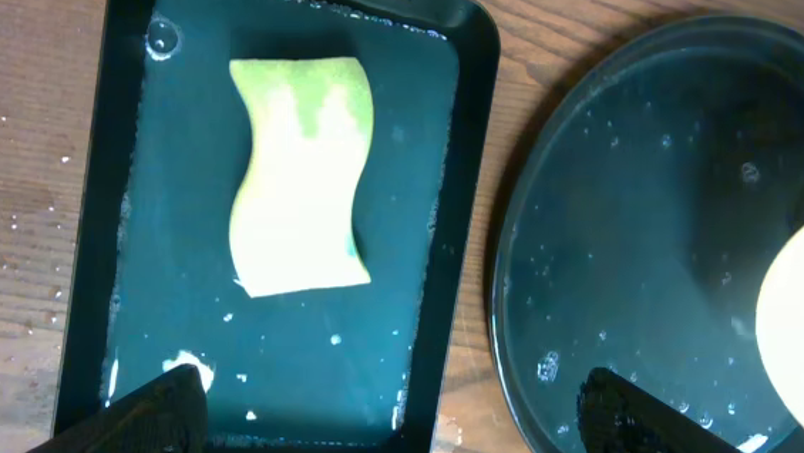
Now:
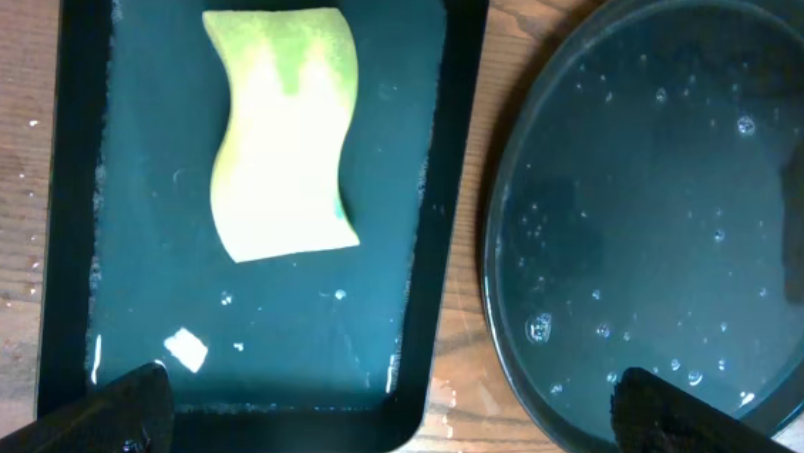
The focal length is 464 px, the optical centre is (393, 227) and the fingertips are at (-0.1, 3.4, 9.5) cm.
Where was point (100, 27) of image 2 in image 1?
[135, 71]
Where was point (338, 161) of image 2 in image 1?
[352, 201]
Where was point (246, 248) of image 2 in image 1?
[262, 282]
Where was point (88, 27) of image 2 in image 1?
[125, 71]
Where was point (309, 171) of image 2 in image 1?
[323, 211]
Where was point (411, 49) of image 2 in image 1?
[425, 95]
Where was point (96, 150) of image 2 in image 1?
[123, 185]
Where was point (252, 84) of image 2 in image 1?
[273, 127]
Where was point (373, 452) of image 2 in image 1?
out of view
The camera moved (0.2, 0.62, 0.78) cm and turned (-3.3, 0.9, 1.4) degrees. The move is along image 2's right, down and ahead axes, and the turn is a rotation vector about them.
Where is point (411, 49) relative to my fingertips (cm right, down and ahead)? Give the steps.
Match in image 1: (425, 95)
Lens distortion: small
Without the rotation = (425, 95) rotated by (3.3, -0.9, -1.4) degrees = (415, 65)
Shift in y = 65 - 49 = 16 px
Pixels from centre = 65 - 227 = -162 px
Depth = (focal length × move down - pixels from centre × move ahead) / shift = (464 × 0.62 - (-162) × 0.78) / 16 = (287.68 - (-126.36)) / 16 = 414.04 / 16 = 25.9 cm
Right of the camera = (x - centre x) × depth / focal length = (411 - 393) × 25.9 / 464 = 1.0 cm
Down from the camera = (y - centre y) × depth / focal length = (49 - 227) × 25.9 / 464 = -9.9 cm
Offset = (right, down, depth) - fingertips = (1.0, -9.9, 25.9) - (-0.1, 3.4, 9.5) = (1.1, -13.3, 16.4) cm
Is that point where the fingertips would close? no
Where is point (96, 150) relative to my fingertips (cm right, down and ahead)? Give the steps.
Match in image 1: (123, 185)
Lens distortion: small
Without the rotation = (123, 185) rotated by (3.3, -0.9, -1.4) degrees = (110, 164)
Shift in x = 110 - 96 = 14 px
Pixels from centre = 110 - 393 = -283 px
Depth = (focal length × move right - pixels from centre × move ahead) / shift = (464 × 0.2 - (-283) × 0.78) / 14 = (92.8 - (-220.74)) / 14 = 313.54 / 14 = 22.4 cm
Right of the camera ≈ -14.5 cm
Down from the camera ≈ -3.8 cm
Offset = (right, down, depth) - fingertips = (-14.5, -3.8, 22.4) - (-0.1, 3.4, 9.5) = (-14.4, -7.2, 12.9) cm
Is that point where the fingertips would close? no
